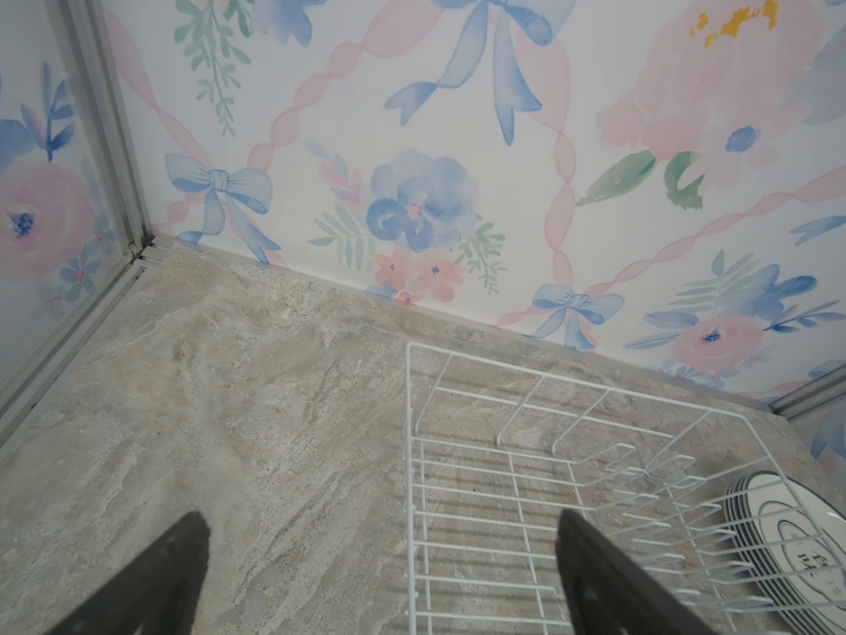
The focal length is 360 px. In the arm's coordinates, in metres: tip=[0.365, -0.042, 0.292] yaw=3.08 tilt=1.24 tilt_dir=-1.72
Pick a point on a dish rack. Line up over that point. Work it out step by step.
Dish rack: pixel (525, 444)
Spot straight below the gripper: below the image
Error right in the image: about 0.272 m
Error up in the image: about 0.190 m
Image right, in the arm's axes = (cos(yaw), sin(yaw)) = (cos(3.08), sin(3.08)) = (-0.998, 0.062)
Image up, in the arm's axes = (-sin(yaw), cos(yaw)) = (-0.062, -0.998)
Move = error right * image right + error up * image up = 0.272 * (-0.998, 0.062) + 0.190 * (-0.062, -0.998) = (-0.283, -0.173) m
New position = tip + move = (0.365, -0.042) + (-0.283, -0.173) = (0.082, -0.215) m
Distance to move = sqrt((-0.283)^2 + (-0.173)^2) = 0.332 m
Lined up already (within 0.02 m)? 0.332 >= 0.02, so no
